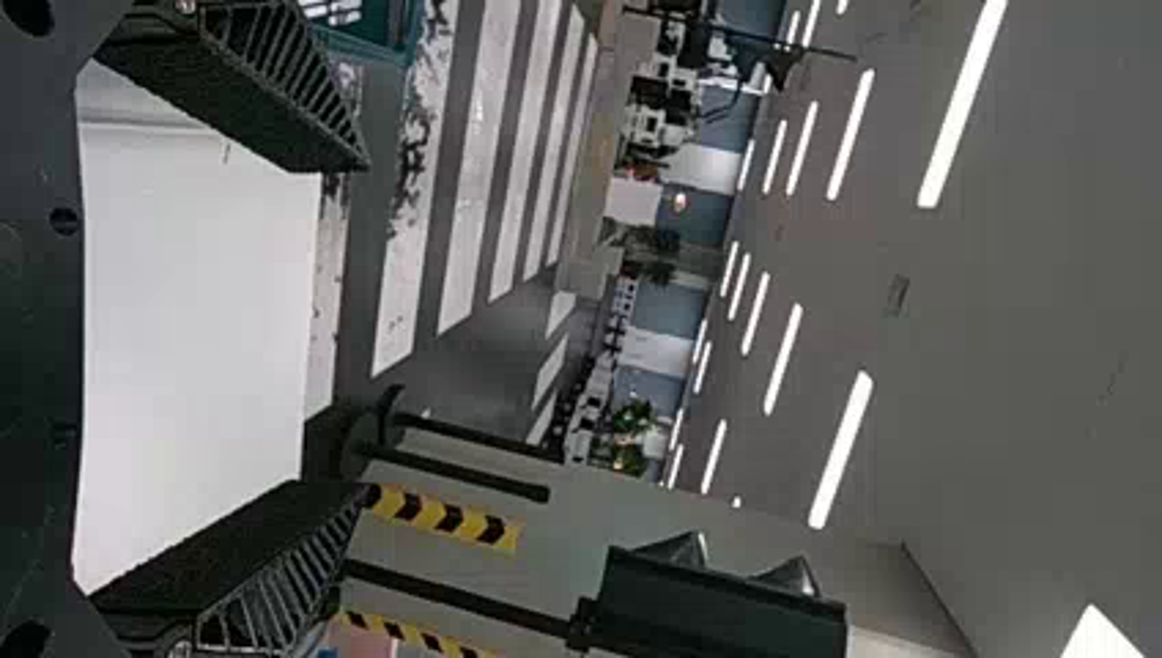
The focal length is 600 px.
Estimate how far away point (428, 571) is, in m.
2.400
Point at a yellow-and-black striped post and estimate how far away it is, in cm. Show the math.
Location: (404, 508)
Edges: (379, 500), (516, 539)
Size in pixels = √((516 − 379)² + (539 − 500)²) = 142 px
Real size ≈ 62.6 cm
Depth = focal length × real size / size in pixels = 600 × 62.6 / 142 = 264.5 cm
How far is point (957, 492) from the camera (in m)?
2.735
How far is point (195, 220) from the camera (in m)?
0.475
